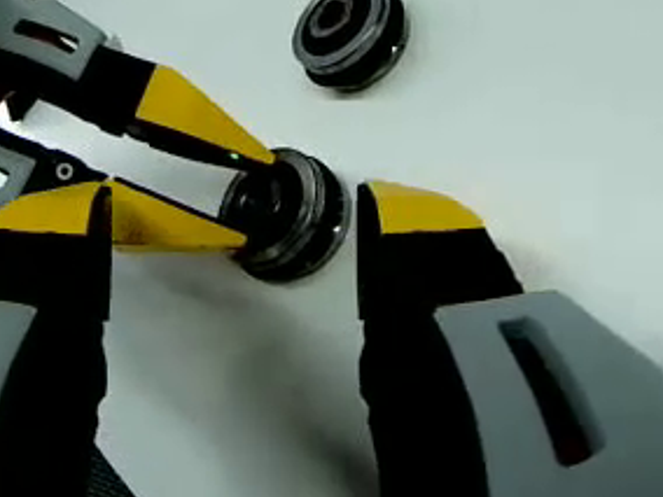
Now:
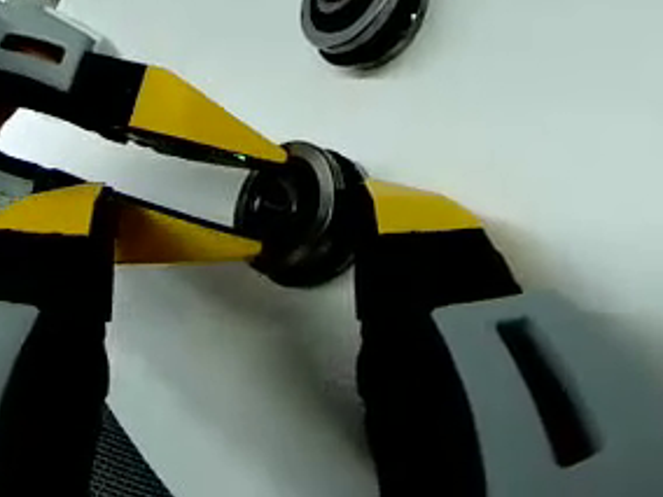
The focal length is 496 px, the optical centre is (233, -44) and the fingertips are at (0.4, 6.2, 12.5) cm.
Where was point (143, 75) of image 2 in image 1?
[152, 73]
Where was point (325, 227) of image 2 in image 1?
[306, 225]
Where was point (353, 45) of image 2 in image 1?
[338, 68]
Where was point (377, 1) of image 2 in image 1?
[363, 31]
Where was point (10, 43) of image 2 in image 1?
[24, 28]
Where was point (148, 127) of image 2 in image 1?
[153, 120]
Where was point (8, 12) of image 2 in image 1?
[23, 0]
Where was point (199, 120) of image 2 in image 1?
[201, 118]
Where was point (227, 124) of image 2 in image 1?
[226, 125]
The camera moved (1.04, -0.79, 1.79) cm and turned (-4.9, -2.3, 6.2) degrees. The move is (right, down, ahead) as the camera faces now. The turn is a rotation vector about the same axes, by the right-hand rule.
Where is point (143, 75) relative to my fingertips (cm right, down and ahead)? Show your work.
Match in image 1: (152, 73)
Lens distortion: small
With the camera's turn undone = (152, 73) rotated by (4.9, 2.3, -6.2) degrees = (184, 35)
Parallax in x = 184 − 143 = 41 px
Pixels from centre = 184 − 233 = -49 px
Depth = (focal length × move right − pixels from centre × move ahead) ÷ parallax = (496 × 1.04 − (-49) × 1.79) ÷ 41 = (515.84 − (-87.71)) ÷ 41 = 603.55 ÷ 41 = 14.7 cm
Right of the camera ≈ -2.8 cm
Down from the camera ≈ 3.6 cm
From the fingertips = (right, down, depth) − fingertips = (-2.8, 3.6, 14.7) − (0.4, 6.2, 12.5) = (-3.2, -2.6, 2.2) cm
Would closing now pinch that exact spot? no
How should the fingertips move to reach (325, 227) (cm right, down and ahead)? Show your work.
Match in image 1: (306, 225)
Lens distortion: large, but it has little effect on this depth
With the camera's turn undone = (306, 225) rotated by (4.9, 2.3, -6.2) degrees = (349, 164)
Parallax in y = 164 − 227 = -63 px
Pixels from centre = 164 − (-44) = 208 px
Depth = (focal length × move down − pixels from centre × move ahead) ÷ parallax = (496 × (-0.79) − 208 × 1.79) ÷ (-63) = (-391.84 − 372.32) ÷ (-63) = -764.16 ÷ (-63) = 12.1 cm
Right of the camera ≈ 2.5 cm
Down from the camera ≈ 7.5 cm
From the fingertips = (right, down, depth) − fingertips = (2.5, 7.5, 12.1) − (0.4, 6.2, 12.5) = (2.1, 1.3, -0.4) cm
Would closing now pinch that exact spot? maybe
